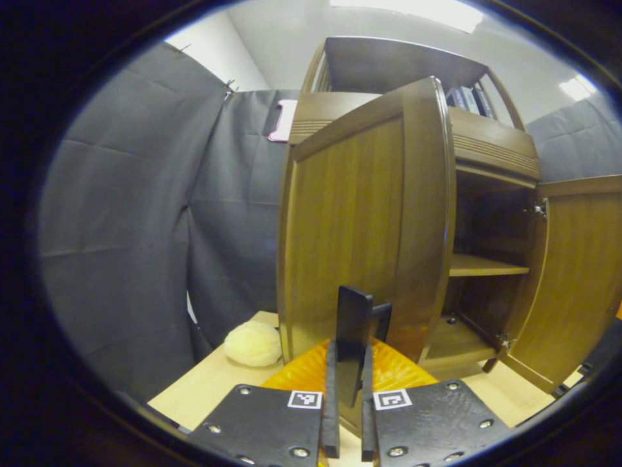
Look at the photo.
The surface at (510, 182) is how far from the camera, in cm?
27.6 centimetres

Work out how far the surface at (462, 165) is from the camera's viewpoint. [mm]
295 millimetres

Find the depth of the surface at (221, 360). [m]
0.476 metres

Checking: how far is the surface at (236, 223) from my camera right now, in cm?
84.5 centimetres

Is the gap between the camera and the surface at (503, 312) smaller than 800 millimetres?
yes

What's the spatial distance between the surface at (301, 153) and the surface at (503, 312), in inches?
25.8 inches

